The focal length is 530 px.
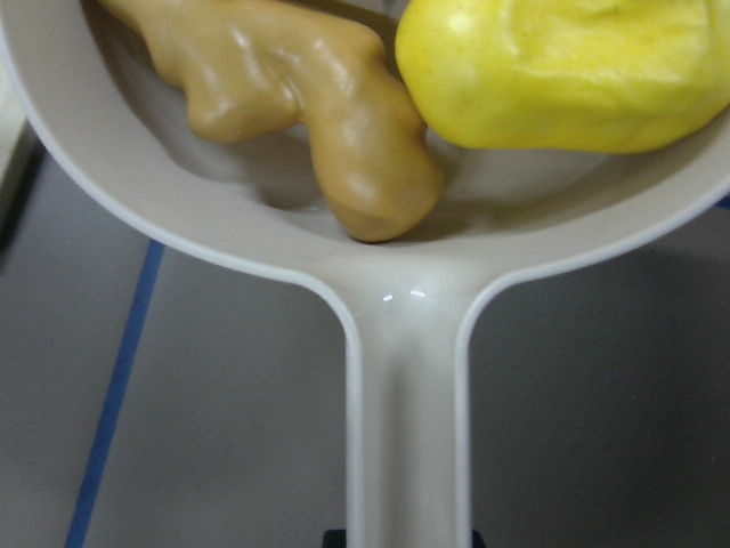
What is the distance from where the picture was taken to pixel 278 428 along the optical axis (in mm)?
318

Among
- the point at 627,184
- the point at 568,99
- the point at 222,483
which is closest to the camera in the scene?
the point at 568,99

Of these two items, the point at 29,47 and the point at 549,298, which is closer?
the point at 29,47

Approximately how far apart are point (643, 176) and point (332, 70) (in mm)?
94

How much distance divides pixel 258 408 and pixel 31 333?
0.458 ft

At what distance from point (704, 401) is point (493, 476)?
0.505 ft

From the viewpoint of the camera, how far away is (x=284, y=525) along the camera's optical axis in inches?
12.15

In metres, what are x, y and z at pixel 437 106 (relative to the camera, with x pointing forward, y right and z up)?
(0.142, 0.019, 0.046)

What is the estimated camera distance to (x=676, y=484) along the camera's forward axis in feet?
1.114

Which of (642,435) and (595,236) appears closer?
(595,236)

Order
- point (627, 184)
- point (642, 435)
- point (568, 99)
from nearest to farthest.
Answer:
point (568, 99) < point (627, 184) < point (642, 435)

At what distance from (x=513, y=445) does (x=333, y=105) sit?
25.9 centimetres

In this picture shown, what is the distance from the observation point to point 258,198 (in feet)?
0.573

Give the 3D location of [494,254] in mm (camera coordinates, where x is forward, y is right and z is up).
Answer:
(147, 36, 6)

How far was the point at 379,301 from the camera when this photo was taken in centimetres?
14.1

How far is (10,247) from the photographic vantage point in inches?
12.50

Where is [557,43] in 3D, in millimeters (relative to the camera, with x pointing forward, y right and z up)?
(129, 46, 57)

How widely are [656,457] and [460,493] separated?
271 millimetres

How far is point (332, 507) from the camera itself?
0.314m

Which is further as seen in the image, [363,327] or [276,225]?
[276,225]

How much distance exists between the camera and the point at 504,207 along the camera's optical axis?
0.173m

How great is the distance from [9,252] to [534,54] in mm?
319

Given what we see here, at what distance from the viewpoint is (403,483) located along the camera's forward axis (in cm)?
13.4
